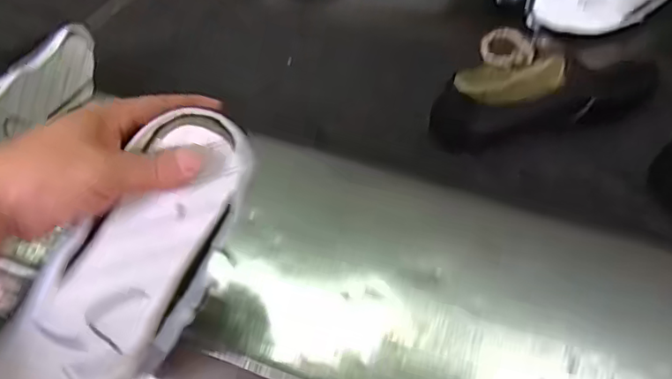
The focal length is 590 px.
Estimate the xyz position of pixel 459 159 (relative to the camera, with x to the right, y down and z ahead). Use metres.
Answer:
(0.122, -0.031, 0.624)

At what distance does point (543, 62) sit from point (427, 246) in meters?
0.235

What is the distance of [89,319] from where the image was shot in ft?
1.117

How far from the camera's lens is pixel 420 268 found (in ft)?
1.590

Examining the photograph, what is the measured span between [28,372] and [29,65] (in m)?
0.309

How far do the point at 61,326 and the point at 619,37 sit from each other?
76.0cm

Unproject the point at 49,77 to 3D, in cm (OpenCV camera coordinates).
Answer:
(-28.3, -11.1, 55.4)

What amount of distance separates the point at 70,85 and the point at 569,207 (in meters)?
0.502

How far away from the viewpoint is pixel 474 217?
539mm

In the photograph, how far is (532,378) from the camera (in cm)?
42.5

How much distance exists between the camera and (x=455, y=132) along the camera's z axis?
626 millimetres

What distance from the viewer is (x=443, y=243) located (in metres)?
0.508

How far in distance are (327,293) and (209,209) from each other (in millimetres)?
149

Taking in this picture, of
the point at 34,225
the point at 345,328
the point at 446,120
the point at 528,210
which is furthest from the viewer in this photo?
the point at 446,120

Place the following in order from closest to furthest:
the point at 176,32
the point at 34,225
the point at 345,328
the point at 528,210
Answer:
the point at 34,225 < the point at 345,328 < the point at 528,210 < the point at 176,32

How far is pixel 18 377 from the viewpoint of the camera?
34.2cm

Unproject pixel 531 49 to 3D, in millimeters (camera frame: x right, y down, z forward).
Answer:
(184, -135, 599)

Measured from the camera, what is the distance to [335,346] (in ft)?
1.405

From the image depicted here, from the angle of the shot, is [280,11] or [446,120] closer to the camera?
[446,120]

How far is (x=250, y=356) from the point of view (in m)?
0.417

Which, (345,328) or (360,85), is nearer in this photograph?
(345,328)

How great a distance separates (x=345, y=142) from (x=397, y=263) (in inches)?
7.58
